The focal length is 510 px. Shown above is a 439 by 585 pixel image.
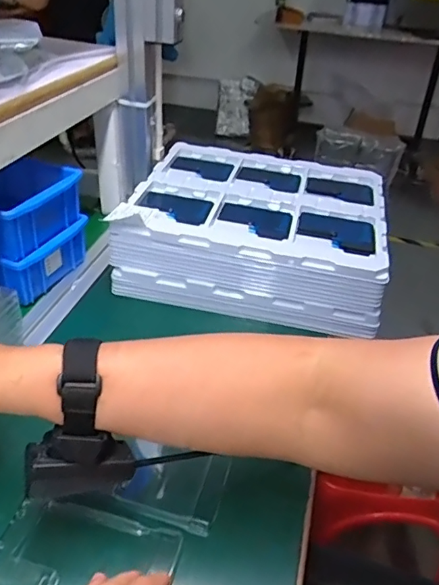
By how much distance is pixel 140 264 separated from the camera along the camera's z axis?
1.983ft

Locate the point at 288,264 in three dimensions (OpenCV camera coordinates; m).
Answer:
(0.076, -0.031, 0.566)

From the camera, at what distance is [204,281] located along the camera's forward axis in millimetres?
599

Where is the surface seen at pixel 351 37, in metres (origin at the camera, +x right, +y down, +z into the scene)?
(0.636, -1.229, 2.465)

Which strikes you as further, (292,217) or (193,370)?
(292,217)

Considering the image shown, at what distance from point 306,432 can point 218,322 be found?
0.990ft

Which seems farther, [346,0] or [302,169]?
[346,0]

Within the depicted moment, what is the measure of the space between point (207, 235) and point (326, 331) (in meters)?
0.18

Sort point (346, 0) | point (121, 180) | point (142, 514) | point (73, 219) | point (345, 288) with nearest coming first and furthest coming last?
point (142, 514)
point (345, 288)
point (73, 219)
point (121, 180)
point (346, 0)

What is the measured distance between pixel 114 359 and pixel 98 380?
1.7 centimetres

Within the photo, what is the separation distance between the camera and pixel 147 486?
400 mm

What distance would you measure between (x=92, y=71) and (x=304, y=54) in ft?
7.60

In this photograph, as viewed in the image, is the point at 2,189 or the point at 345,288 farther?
the point at 2,189

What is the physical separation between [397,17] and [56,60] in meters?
2.11

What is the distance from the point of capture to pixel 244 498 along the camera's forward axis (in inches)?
15.63

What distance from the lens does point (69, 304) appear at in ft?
2.11

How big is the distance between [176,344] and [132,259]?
0.905ft

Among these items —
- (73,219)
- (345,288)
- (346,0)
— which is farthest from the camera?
(346,0)

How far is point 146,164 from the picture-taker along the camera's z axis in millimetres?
761

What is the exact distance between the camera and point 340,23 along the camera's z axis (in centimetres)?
253.3

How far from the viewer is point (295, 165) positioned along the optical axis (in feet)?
2.52

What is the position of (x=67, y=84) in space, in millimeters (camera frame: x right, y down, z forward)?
(-169, -230, 566)

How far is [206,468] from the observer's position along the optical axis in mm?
398
